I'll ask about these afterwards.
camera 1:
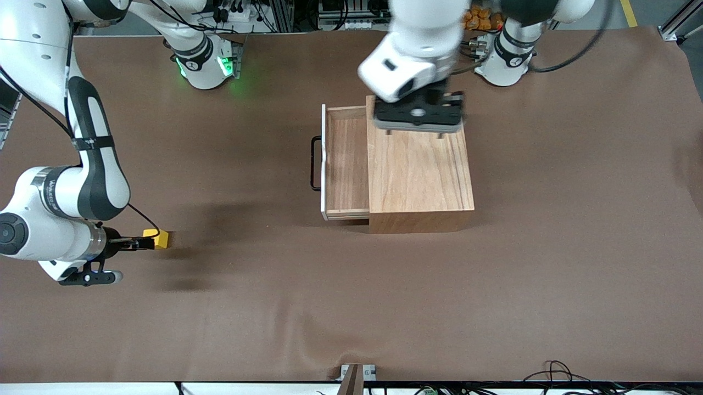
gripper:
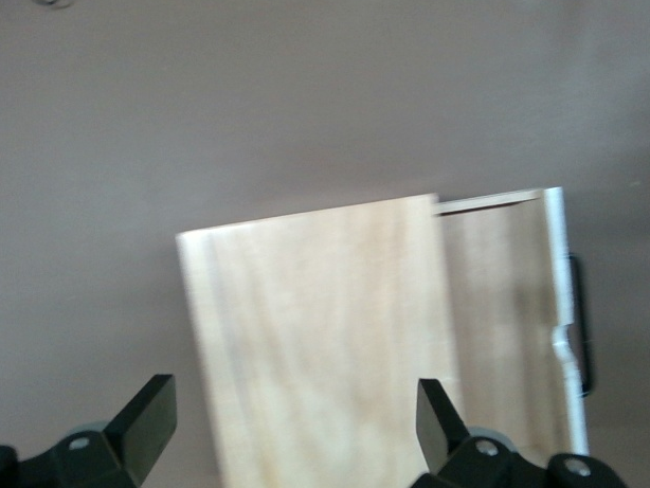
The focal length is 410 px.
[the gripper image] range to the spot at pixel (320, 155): 61.1 cm
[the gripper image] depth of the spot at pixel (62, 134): 65.0 cm
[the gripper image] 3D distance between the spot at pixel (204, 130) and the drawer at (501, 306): 51.7 cm
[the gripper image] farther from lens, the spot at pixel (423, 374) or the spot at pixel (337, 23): The spot at pixel (337, 23)
